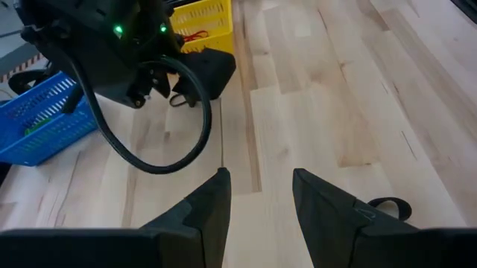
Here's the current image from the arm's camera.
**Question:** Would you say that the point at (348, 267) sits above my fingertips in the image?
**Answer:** No.

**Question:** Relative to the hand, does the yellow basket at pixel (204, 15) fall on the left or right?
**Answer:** Looks like left.

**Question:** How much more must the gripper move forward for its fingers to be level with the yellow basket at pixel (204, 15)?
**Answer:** 38.7 centimetres or so.

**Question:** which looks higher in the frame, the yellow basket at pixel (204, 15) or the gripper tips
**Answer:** In the frame, the yellow basket at pixel (204, 15) appears higher than the gripper tips.

